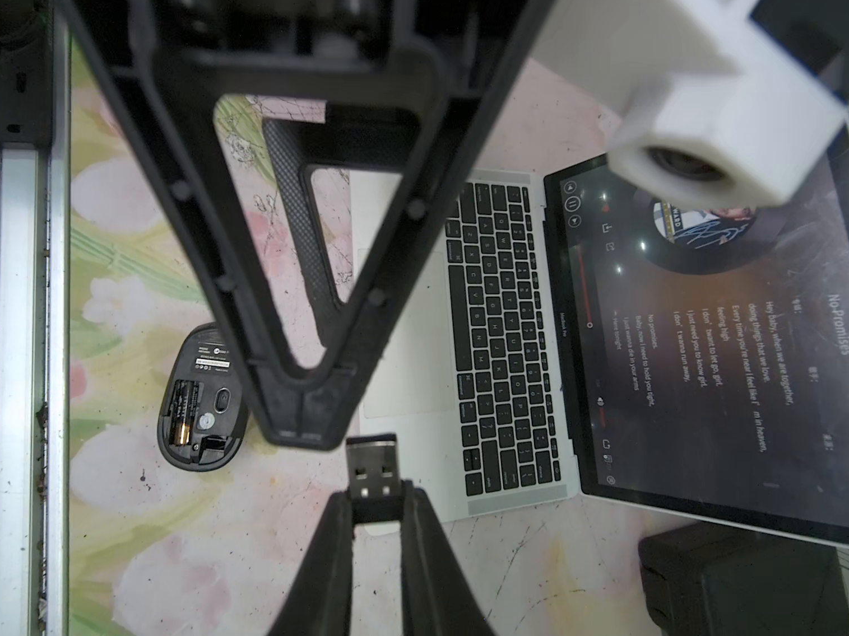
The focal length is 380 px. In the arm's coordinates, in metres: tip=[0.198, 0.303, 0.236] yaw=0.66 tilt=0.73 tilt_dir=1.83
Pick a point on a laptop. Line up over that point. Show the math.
Laptop: at (498, 328)
Spot straight below the gripper: (375, 509)
Error right in the picture ≈ 0.196 m
Error up in the picture ≈ 0.075 m
Picture right, in the arm's axes = (cos(yaw), sin(yaw)) = (cos(0.66), sin(0.66)) = (0.790, 0.613)
Picture up, in the arm's axes = (-sin(yaw), cos(yaw)) = (-0.613, 0.790)
Move = error right · picture right + error up · picture up = 0.196 · (0.790, 0.613) + 0.075 · (-0.613, 0.790) = (0.109, 0.179) m
New position = tip + move = (0.198, 0.303) + (0.109, 0.179) = (0.307, 0.482) m
Distance to move = √(0.109² + 0.179²) = 0.210 m
Lined up already (within 0.02 m)? 0.210 ≥ 0.02, so no
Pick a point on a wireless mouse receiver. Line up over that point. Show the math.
Wireless mouse receiver: at (369, 462)
Spot straight below the gripper: (375, 509)
Error right in the picture ≈ -0.004 m
Error up in the picture ≈ 0.013 m
Picture right, in the arm's axes = (cos(yaw), sin(yaw)) = (cos(0.66), sin(0.66)) = (0.790, 0.613)
Picture up, in the arm's axes = (-sin(yaw), cos(yaw)) = (-0.613, 0.790)
Move = error right · picture right + error up · picture up = -0.004 · (0.790, 0.613) + 0.013 · (-0.613, 0.790) = (-0.011, 0.008) m
New position = tip + move = (0.198, 0.303) + (-0.011, 0.008) = (0.187, 0.311) m
Distance to move = √((-0.011)² + 0.008²) = 0.014 m
Lined up already (within 0.02 m)? 0.014 < 0.02, so yes
